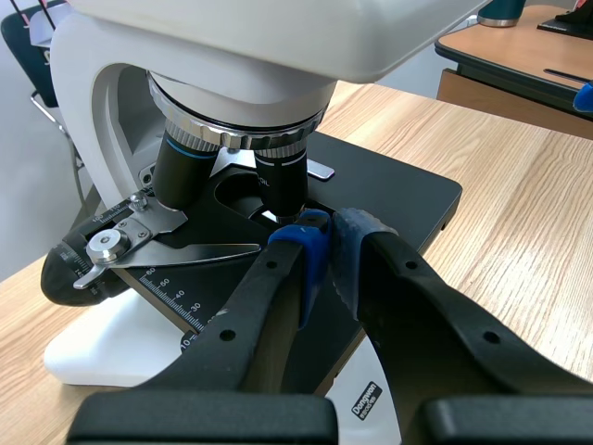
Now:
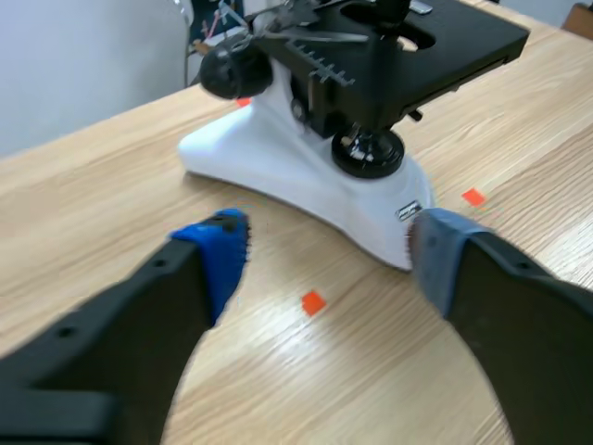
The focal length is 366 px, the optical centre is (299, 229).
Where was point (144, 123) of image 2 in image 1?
[2, 311]
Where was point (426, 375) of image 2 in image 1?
out of view
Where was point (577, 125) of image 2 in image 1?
[498, 203]
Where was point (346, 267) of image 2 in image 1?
out of view
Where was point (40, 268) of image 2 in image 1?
out of view
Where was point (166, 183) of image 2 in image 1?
[36, 404]
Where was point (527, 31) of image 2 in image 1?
[455, 189]
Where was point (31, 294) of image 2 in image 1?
out of view
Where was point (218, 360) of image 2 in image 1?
out of view
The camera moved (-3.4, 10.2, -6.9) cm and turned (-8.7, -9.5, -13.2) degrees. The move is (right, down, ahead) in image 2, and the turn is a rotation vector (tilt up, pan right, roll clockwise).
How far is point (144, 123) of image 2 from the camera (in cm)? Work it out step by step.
Match in image 1: (2, 311)
Lens distortion: small
Without the rotation = (2, 311) rotated by (8.7, 9.5, 13.2) degrees = (90, 194)
Shift in y = 194 - 123 = 71 px
Pixels from centre = 194 - 229 = -35 px
Depth = (focal length * move down - pixels from centre * move ahead) / shift = (366 * 10.2 - (-35) * (-6.9)) / 71 = (3733.2 - 241.5) / 71 = 3491.7 / 71 = 49.2 cm
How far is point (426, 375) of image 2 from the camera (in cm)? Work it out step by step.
Match in image 1: out of view, so can't triangulate
Estimated depth ~ 28.4 cm
